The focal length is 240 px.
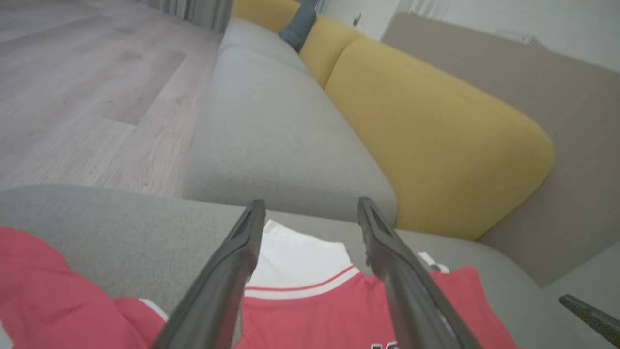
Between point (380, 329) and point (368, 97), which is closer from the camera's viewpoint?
point (380, 329)

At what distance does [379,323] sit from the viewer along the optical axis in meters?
0.289

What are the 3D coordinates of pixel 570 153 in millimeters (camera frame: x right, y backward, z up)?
(749, -639, 91)

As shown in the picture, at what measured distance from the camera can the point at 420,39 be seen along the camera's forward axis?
1.274 meters

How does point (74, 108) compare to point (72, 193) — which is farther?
point (74, 108)

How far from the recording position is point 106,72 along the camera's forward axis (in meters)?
1.180

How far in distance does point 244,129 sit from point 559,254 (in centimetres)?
92.3

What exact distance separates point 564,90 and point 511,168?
1.235 feet

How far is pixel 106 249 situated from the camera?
0.240 metres

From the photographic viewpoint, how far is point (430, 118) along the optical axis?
71.8 centimetres

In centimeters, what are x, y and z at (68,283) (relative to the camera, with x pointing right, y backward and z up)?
(-19.1, -17.5, -7.8)

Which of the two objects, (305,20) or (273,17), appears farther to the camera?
(273,17)

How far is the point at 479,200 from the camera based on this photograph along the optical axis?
0.635 metres

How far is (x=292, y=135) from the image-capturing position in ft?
2.115

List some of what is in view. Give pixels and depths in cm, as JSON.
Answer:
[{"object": "white sleeve", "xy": [300, 261], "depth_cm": 32.1}]

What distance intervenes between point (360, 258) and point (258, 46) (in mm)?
1476

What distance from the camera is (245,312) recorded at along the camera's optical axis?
0.239 metres

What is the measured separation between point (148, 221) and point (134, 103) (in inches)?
43.39
